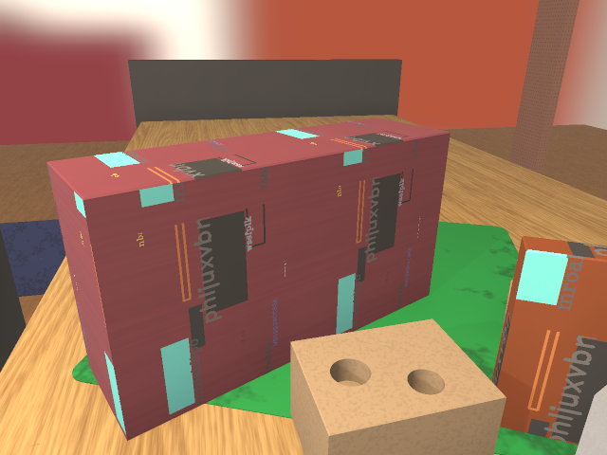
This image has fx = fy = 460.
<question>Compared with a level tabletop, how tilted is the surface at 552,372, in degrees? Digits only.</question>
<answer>90</answer>
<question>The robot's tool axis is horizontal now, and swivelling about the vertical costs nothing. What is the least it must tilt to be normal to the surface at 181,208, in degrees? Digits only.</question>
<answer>0</answer>
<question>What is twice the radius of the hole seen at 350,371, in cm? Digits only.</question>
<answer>1.8</answer>
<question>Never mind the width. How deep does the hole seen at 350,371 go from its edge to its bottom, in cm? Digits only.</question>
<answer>1.3</answer>
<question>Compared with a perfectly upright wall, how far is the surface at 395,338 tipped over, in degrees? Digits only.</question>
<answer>90</answer>
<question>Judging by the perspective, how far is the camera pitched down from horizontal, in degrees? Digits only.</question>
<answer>23</answer>
